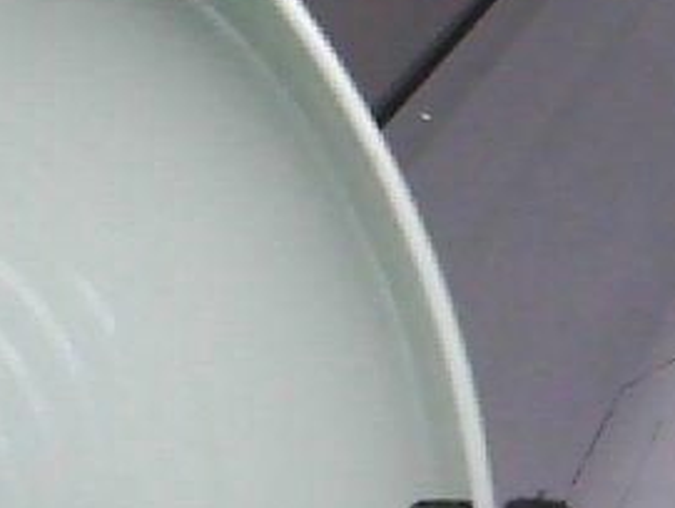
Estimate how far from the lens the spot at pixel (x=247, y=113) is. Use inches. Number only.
5.7
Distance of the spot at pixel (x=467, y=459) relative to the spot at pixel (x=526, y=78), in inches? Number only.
77.3
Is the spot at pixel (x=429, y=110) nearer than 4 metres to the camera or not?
Yep.
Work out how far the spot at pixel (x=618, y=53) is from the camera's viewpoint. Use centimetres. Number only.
208.4
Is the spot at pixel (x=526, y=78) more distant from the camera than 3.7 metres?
Nope.
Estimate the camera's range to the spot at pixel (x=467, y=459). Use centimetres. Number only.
11.6
